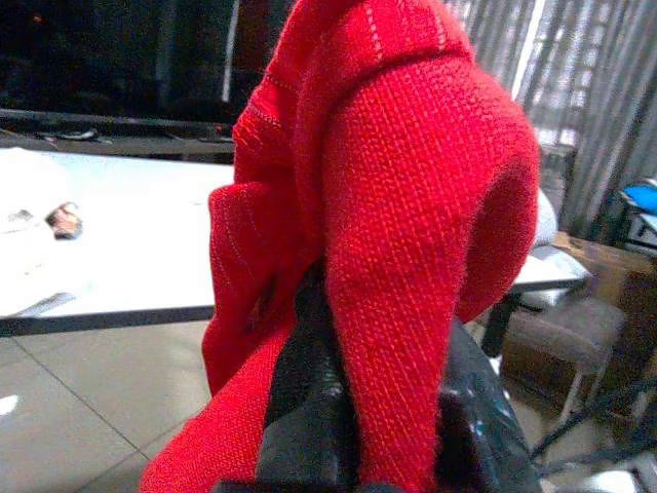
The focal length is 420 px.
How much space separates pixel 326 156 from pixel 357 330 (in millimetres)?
27

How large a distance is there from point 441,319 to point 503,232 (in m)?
0.027

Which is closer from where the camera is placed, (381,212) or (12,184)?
(381,212)

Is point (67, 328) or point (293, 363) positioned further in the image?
point (67, 328)

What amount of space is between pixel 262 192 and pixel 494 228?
0.052 m

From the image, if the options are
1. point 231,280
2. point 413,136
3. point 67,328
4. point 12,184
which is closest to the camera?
point 413,136

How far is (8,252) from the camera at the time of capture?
0.352 metres

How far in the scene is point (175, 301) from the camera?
36.9 centimetres

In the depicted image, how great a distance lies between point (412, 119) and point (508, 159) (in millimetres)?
15

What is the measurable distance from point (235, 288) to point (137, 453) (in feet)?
3.492

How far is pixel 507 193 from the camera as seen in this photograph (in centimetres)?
6.6

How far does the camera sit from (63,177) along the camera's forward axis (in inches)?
19.92

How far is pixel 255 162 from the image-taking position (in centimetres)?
9.4

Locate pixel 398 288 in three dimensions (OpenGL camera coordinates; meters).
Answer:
(0.009, -0.005, -0.053)

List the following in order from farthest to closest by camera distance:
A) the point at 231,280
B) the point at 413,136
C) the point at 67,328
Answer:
the point at 67,328 → the point at 231,280 → the point at 413,136

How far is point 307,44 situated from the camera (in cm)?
7.5

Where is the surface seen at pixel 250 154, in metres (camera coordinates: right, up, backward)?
(-0.018, 0.022, -0.093)

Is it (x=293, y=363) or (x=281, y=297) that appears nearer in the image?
(x=293, y=363)

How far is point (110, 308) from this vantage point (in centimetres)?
34.1

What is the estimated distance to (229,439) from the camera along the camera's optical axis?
86 mm

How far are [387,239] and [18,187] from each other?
49.2cm

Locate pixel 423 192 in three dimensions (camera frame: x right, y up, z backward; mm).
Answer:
(12, 8, -53)

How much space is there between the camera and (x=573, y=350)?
3.643ft
